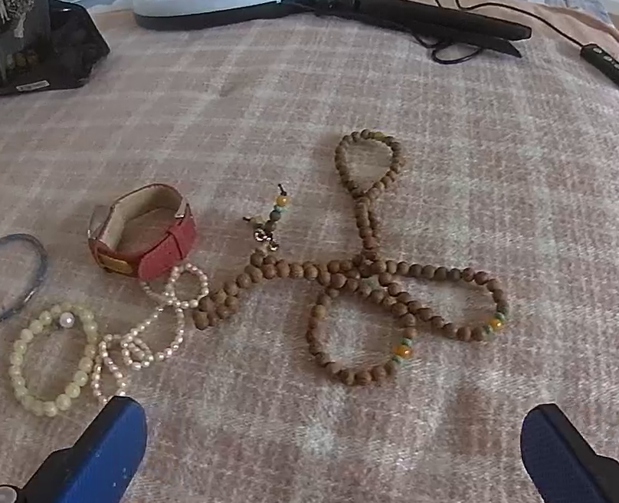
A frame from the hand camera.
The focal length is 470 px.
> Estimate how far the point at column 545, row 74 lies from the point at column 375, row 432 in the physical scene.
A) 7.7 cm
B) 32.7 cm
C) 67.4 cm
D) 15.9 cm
B) 32.7 cm
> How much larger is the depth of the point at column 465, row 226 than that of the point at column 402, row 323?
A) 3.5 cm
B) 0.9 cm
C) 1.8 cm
A) 3.5 cm
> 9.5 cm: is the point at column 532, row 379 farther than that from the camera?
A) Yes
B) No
A) Yes
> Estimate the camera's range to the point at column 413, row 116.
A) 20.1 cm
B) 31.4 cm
B) 31.4 cm
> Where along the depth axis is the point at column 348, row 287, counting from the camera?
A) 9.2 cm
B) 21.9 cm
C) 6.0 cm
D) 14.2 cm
B) 21.9 cm
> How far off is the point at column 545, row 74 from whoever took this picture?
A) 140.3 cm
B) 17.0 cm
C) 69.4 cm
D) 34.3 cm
D) 34.3 cm
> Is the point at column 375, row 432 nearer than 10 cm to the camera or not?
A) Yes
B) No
B) No
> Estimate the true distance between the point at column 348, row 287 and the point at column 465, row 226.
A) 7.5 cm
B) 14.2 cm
A) 7.5 cm
